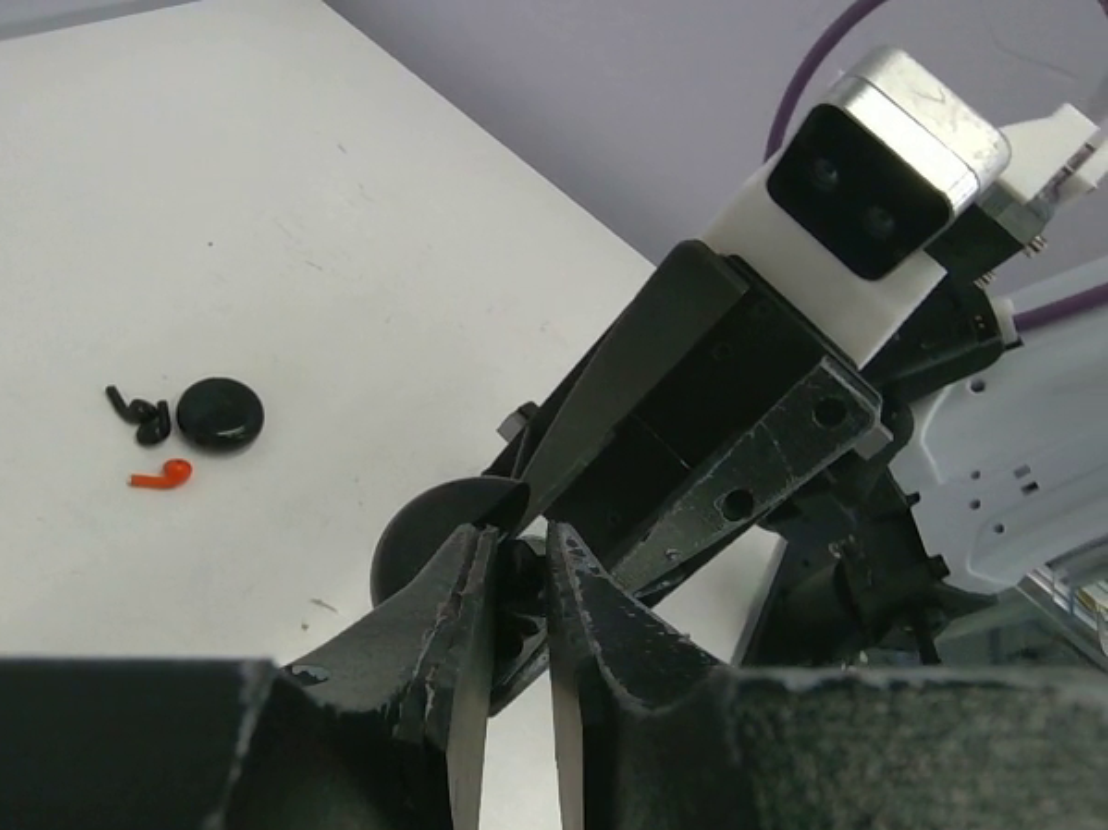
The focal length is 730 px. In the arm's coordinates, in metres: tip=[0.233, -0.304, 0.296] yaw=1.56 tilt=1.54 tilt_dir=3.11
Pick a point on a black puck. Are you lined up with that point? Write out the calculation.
Black puck: pixel (217, 415)
Going straight down, the gripper lands at: (296, 802)
Offset right in the picture ≈ -0.087 m
Offset up in the picture ≈ 0.197 m
Picture right, in the arm's axes = (cos(yaw), sin(yaw)) = (cos(1.56), sin(1.56)) = (0.011, 1.000)
Picture up, in the arm's axes = (-sin(yaw), cos(yaw)) = (-1.000, 0.011)
Move = offset right × picture right + offset up × picture up = -0.087 × (0.011, 1.000) + 0.197 × (-1.000, 0.011) = (-0.198, -0.085) m
New position = tip + move = (0.233, -0.304) + (-0.198, -0.085) = (0.035, -0.389) m
Distance to move = √((-0.198)² + (-0.085)²) = 0.215 m
Lined up (within 0.02 m)? 0.215 ≥ 0.02, so no
